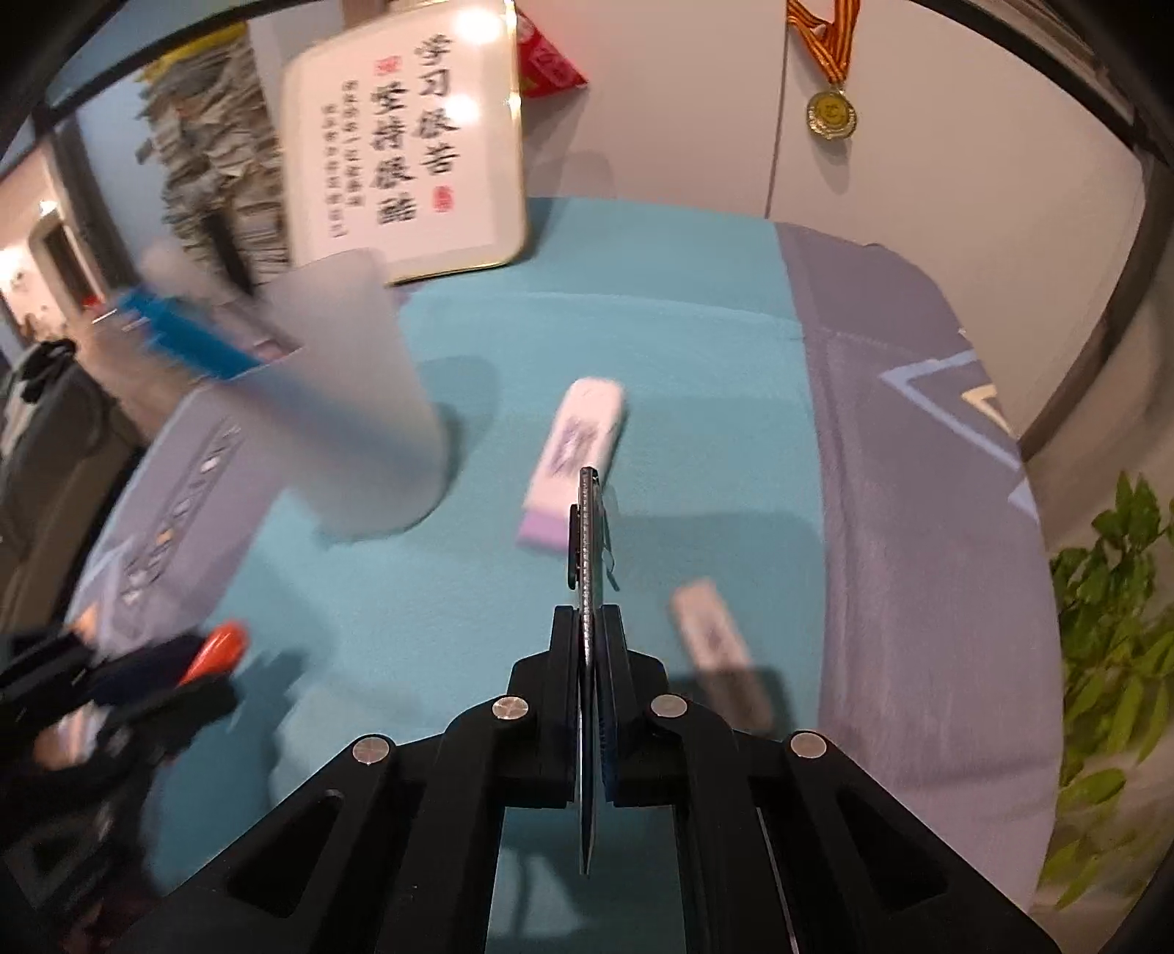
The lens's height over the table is 15 cm.
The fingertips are 2 cm off the table.
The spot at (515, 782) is 7 cm above the table.
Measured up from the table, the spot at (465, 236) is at 3 cm.
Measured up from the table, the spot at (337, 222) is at 6 cm.
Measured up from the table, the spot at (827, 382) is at 0 cm.
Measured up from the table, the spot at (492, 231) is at 3 cm.
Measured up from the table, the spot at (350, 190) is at 8 cm.
